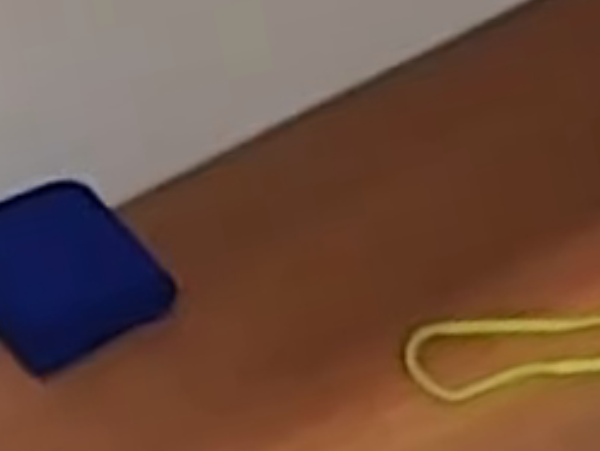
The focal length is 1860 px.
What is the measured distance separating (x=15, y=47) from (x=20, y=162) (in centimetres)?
7.7

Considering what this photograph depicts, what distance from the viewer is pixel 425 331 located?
3.843ft

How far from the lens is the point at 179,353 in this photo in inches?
45.91

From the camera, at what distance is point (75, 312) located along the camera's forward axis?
1160 mm

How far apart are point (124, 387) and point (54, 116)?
0.193 meters

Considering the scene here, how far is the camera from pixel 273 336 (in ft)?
3.849

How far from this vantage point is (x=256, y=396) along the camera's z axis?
1.138m

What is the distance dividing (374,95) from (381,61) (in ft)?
0.080

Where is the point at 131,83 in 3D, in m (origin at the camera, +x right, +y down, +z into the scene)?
(-0.113, -0.095, 1.245)

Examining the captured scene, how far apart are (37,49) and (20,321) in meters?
0.179

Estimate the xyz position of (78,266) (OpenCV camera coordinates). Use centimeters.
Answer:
(-14.0, 2.6, 116.9)

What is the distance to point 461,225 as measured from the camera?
125.3 centimetres

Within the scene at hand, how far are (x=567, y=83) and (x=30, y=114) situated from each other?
0.389 m

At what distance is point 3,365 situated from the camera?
1168mm

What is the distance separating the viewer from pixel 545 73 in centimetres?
135.0

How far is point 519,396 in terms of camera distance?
1.140m

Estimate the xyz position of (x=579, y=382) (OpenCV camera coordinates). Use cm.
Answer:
(17.1, 9.6, 114.0)
